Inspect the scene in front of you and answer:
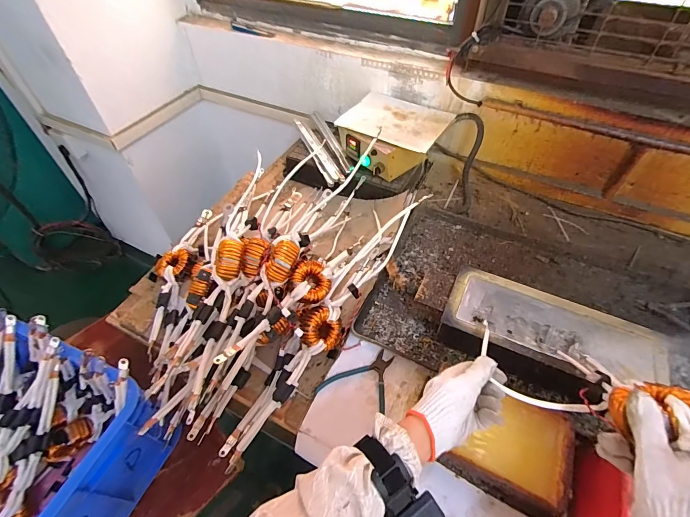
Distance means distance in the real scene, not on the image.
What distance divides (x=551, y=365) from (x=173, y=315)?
70.1 centimetres

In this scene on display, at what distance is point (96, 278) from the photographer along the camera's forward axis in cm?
168.5

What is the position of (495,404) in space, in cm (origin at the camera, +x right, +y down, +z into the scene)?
(17.8, 17.3, 41.3)

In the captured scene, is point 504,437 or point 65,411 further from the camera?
point 65,411

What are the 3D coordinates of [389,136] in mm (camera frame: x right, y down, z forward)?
(109, -298, 871)

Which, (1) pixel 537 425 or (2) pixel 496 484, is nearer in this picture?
(2) pixel 496 484

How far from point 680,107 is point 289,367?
0.955 m

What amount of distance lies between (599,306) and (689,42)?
20.49 inches

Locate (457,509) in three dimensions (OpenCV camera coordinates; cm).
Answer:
(16.0, 35.7, 49.6)

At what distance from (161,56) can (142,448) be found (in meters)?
1.281

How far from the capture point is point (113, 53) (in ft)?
3.627

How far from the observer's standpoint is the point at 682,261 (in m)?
0.803

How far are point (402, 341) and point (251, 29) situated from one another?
101.8cm

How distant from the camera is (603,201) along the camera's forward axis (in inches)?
35.25

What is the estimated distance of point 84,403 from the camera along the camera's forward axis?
0.647 m

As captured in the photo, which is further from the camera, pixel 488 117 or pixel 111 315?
pixel 488 117

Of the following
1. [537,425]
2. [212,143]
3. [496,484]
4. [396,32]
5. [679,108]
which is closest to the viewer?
[496,484]

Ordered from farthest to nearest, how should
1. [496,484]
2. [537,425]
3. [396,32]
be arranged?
[396,32] > [537,425] > [496,484]

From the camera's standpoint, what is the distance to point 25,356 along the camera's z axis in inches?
24.64

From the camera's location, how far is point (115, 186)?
1.455m

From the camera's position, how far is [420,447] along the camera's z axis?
377mm

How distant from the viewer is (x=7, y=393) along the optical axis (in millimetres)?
604

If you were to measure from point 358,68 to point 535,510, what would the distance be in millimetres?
1042
